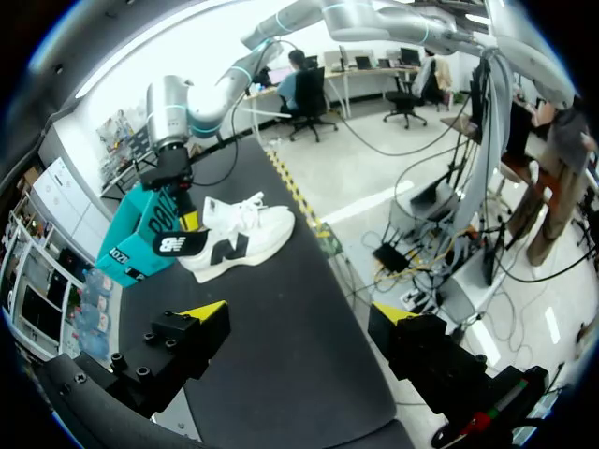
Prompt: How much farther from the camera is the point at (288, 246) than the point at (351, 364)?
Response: About 18.3 cm

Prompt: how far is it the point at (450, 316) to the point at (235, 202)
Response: About 110.7 cm

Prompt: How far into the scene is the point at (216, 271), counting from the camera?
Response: About 42.5 cm

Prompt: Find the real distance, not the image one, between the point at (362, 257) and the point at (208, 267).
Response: About 91.1 cm

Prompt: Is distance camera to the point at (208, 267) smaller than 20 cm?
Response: No

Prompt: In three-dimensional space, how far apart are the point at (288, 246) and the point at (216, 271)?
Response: About 18.0 cm

